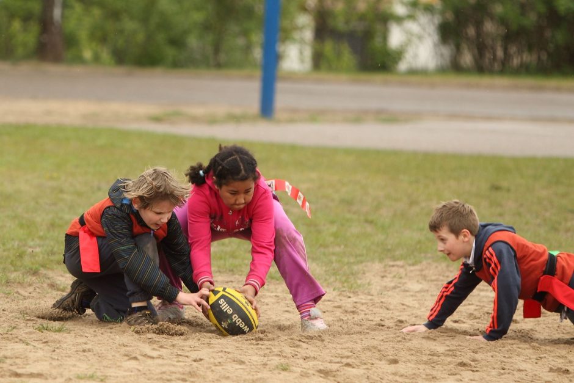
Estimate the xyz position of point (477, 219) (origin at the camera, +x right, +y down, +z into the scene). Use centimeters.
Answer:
(112, 17, 982)

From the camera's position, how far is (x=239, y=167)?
939 cm

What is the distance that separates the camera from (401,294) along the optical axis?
41.0 ft

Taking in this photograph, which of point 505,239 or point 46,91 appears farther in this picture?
point 46,91

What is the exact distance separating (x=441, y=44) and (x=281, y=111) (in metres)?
20.8

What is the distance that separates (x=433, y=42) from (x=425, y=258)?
40320 millimetres

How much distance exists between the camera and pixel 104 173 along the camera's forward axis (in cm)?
1942

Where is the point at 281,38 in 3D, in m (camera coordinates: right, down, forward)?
(-0.18, -5.35, 57.97)

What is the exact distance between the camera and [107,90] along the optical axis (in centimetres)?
3997

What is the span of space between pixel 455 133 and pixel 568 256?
17.9 metres

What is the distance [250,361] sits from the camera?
834 centimetres

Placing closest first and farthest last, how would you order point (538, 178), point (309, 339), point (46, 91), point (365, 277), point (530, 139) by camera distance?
point (309, 339)
point (365, 277)
point (538, 178)
point (530, 139)
point (46, 91)

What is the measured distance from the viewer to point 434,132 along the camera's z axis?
2802cm

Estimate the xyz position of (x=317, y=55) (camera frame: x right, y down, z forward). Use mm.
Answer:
(1104, -4971, 60656)

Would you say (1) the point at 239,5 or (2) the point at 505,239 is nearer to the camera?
(2) the point at 505,239

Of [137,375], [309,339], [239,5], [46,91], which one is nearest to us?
[137,375]

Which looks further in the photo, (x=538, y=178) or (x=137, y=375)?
(x=538, y=178)

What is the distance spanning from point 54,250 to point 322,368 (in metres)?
5.66

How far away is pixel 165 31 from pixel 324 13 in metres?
6.41

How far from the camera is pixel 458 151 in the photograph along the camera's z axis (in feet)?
79.3

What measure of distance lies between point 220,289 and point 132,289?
1.72 feet

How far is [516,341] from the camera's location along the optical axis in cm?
980

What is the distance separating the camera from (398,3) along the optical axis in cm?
5756
